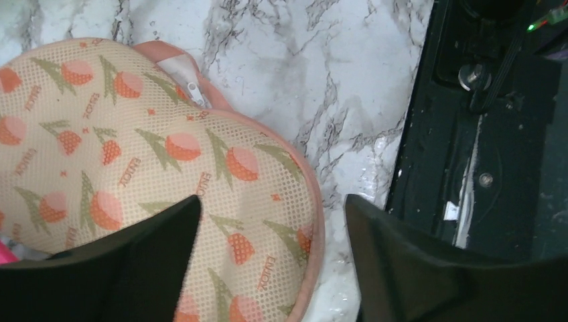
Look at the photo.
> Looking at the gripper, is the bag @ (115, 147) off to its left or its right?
Looks like left.
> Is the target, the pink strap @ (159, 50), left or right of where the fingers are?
Left, that's it.
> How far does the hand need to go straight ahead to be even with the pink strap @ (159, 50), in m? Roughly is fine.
About 0.18 m.
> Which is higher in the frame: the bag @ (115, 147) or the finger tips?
In the frame, the bag @ (115, 147) appears higher than the finger tips.
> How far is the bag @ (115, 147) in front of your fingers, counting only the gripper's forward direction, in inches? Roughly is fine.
About 3 in.
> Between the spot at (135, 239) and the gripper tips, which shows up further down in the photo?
The spot at (135, 239) is further down in the photo.
